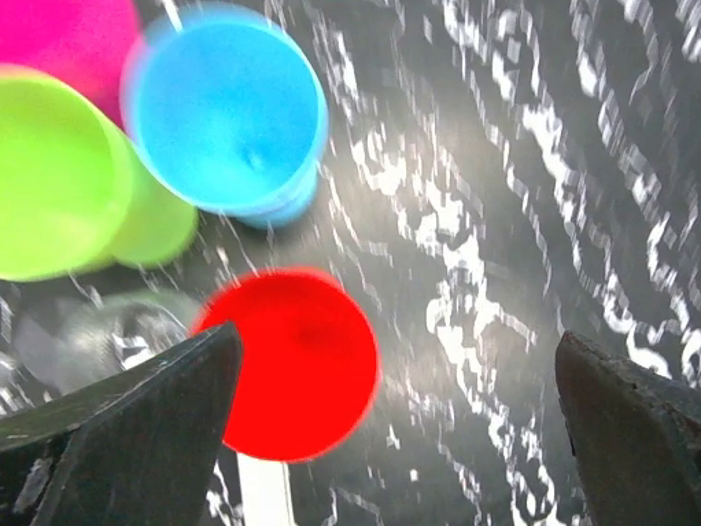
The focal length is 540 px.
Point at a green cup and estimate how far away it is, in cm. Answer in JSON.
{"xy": [69, 201], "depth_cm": 25.3}
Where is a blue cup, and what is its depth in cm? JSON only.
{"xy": [224, 100], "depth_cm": 29.1}
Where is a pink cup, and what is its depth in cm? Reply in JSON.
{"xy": [52, 6], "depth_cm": 24.3}
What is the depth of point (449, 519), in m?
0.417
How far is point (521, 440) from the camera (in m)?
0.425
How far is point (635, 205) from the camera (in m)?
0.436
